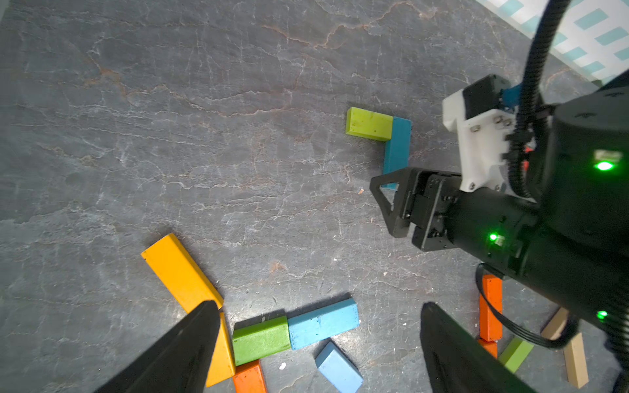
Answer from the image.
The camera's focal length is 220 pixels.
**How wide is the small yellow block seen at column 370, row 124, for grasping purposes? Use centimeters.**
3.3 cm or so.

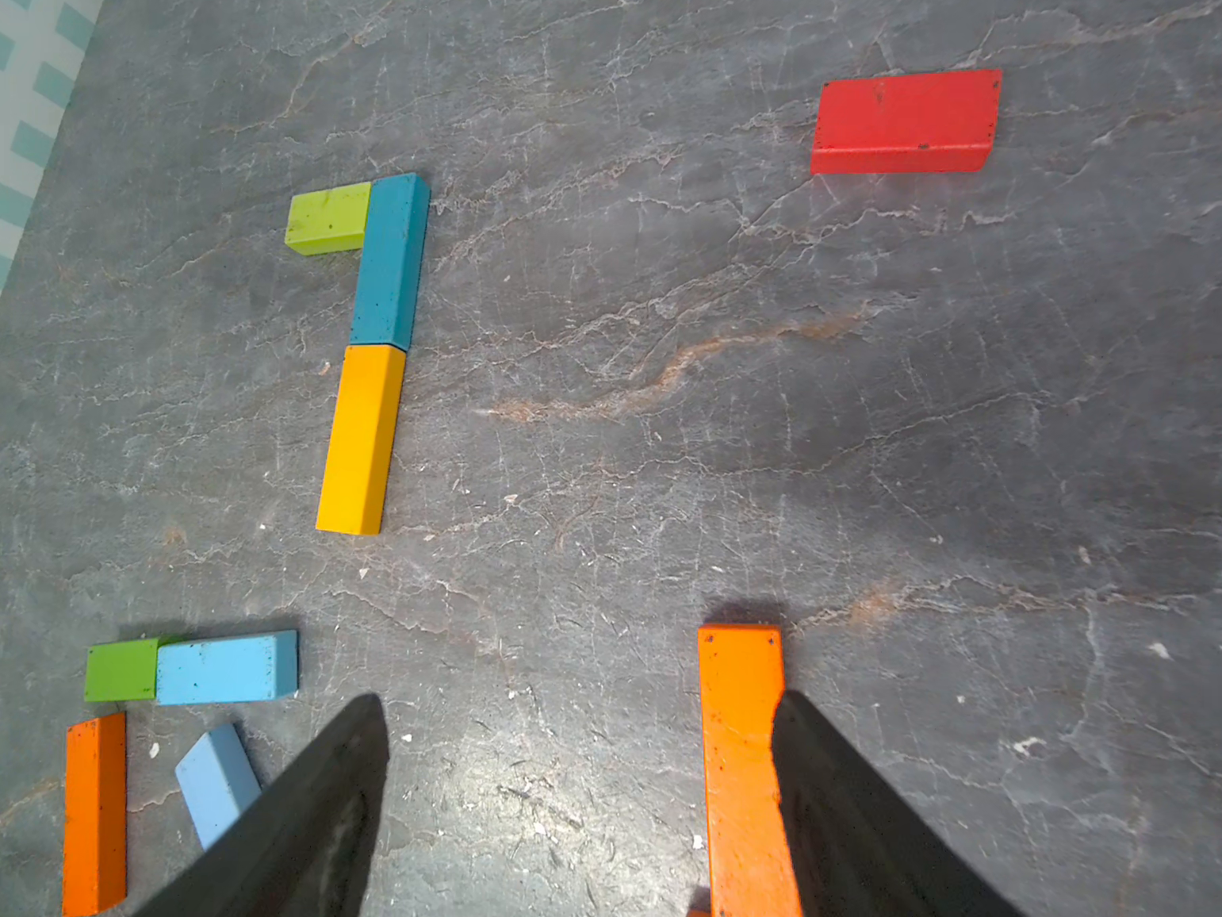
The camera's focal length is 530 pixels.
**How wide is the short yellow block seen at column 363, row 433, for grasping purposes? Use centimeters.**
3.2 cm or so.

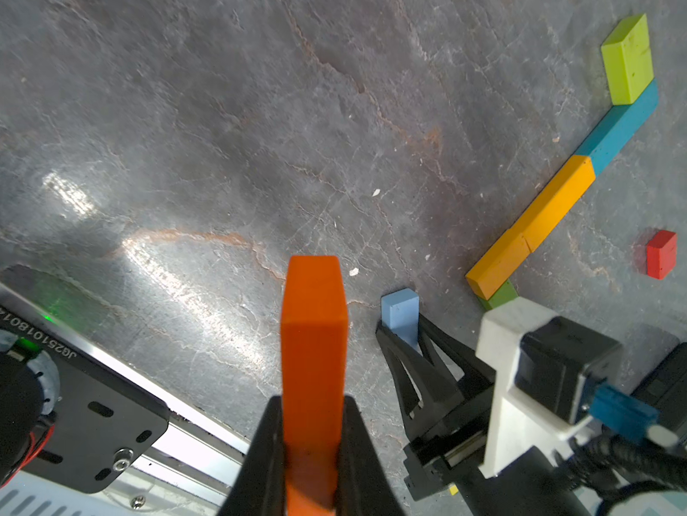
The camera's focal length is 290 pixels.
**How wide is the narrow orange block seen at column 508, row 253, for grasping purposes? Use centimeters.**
3.1 cm or so.

